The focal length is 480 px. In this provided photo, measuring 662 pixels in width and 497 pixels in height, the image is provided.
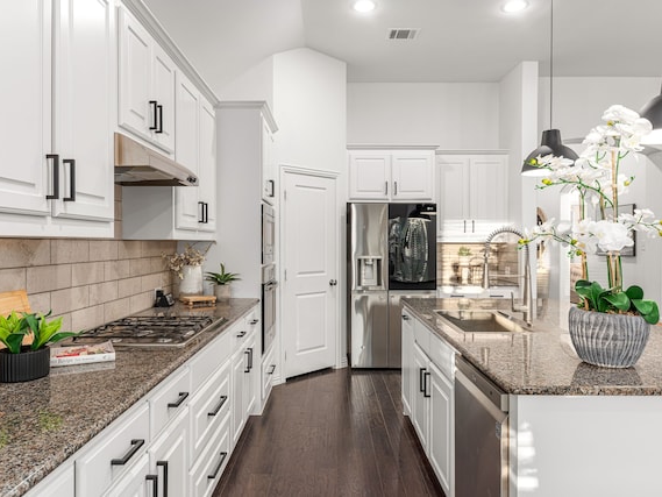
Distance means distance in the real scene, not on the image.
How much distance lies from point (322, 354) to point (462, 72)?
3543 mm

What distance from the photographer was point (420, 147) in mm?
5212

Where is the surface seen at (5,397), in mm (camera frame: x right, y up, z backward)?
(-894, -409, -1345)

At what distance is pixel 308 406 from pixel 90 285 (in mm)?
2105

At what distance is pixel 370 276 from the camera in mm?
5047

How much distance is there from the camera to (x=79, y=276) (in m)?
2.34

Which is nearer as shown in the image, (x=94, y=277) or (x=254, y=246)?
(x=94, y=277)

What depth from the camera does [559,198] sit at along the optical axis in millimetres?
8023

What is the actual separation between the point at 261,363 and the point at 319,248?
167 cm

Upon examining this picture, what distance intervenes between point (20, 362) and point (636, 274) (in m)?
7.16

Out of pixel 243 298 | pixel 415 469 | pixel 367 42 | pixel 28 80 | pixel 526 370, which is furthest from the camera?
pixel 367 42

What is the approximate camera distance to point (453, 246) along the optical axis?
565cm

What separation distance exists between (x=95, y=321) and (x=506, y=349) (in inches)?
79.0

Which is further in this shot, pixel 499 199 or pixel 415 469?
pixel 499 199

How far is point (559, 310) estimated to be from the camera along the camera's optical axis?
3087 mm

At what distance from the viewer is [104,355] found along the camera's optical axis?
1.74 m

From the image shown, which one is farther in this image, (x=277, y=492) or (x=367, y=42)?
(x=367, y=42)

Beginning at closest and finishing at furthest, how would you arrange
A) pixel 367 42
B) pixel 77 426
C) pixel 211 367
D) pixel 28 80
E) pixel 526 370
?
1. pixel 77 426
2. pixel 28 80
3. pixel 526 370
4. pixel 211 367
5. pixel 367 42

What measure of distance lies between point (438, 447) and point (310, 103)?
366 centimetres

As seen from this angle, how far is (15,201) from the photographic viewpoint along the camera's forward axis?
1296 millimetres

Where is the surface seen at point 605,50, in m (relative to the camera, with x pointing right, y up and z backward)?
(2.82, 2.03, -4.82)

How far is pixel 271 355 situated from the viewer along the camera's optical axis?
4.14 metres

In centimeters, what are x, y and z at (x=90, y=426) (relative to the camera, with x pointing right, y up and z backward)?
(-56, -41, -113)
